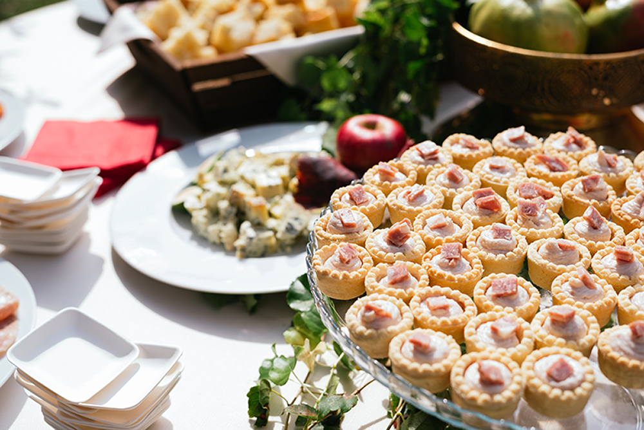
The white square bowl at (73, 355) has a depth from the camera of 62.4 centimeters.
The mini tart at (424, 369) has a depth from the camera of 53.4 centimeters.
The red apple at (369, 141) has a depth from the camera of 84.2 centimeters.
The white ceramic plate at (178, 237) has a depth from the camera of 81.5 centimeters.
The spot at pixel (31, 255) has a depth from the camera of 81.8 centimeters.
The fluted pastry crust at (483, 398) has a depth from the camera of 51.8 centimeters.
